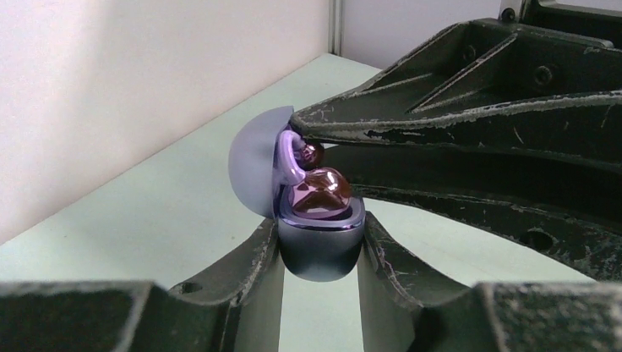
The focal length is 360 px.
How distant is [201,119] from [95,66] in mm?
219

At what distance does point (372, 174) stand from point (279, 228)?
0.115 feet

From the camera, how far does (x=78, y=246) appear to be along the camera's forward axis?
0.514 meters

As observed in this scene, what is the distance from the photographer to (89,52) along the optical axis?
0.520 m

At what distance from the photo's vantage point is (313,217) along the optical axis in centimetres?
11.0

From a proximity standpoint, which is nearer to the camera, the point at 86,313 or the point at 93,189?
the point at 86,313

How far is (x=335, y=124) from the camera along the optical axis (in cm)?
11.1

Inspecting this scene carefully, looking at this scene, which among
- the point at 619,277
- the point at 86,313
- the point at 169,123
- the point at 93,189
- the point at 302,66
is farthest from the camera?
the point at 302,66

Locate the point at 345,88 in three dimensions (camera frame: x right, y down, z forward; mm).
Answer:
(79, -199, 822)

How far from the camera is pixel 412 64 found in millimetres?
133

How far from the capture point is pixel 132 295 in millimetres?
34

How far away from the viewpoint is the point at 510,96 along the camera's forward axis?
12.0 centimetres

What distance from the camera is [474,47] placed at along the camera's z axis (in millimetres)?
133

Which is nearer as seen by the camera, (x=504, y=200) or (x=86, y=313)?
(x=86, y=313)

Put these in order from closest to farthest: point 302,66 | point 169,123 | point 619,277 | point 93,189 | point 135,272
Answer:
point 619,277 → point 135,272 → point 93,189 → point 169,123 → point 302,66

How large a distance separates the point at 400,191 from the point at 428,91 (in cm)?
3.8

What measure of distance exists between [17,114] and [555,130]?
1.951ft

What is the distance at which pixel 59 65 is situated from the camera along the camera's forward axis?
0.498 metres

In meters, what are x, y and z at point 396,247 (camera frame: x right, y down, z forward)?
(0.024, 0.020, 0.101)

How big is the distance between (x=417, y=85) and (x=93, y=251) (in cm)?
52.1

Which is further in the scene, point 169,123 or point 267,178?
point 169,123

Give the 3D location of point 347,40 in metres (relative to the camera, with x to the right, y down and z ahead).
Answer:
(0.100, -0.365, 0.971)

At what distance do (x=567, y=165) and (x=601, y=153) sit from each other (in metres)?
0.020
